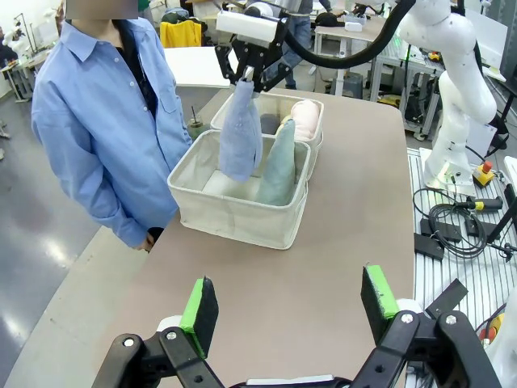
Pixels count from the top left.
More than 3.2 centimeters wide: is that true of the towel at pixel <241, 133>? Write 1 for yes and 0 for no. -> 1
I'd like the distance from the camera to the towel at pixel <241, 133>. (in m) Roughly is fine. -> 0.49 meters
